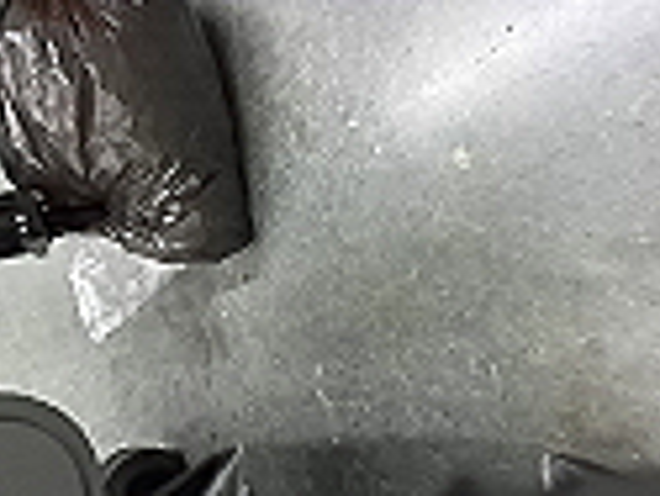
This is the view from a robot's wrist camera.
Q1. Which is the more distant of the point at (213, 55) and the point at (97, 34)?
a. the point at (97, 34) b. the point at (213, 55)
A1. b. the point at (213, 55)

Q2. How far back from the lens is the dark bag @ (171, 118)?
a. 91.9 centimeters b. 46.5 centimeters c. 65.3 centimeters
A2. b. 46.5 centimeters

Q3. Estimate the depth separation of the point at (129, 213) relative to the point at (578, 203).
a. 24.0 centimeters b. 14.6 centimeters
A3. b. 14.6 centimeters

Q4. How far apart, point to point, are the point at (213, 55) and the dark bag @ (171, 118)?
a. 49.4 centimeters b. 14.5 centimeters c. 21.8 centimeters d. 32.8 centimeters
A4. b. 14.5 centimeters

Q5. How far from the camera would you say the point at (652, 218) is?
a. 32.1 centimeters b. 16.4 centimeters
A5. a. 32.1 centimeters

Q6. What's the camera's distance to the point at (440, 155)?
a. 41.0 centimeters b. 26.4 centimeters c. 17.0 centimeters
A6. a. 41.0 centimeters

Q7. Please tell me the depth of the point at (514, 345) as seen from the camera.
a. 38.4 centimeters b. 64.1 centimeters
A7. a. 38.4 centimeters

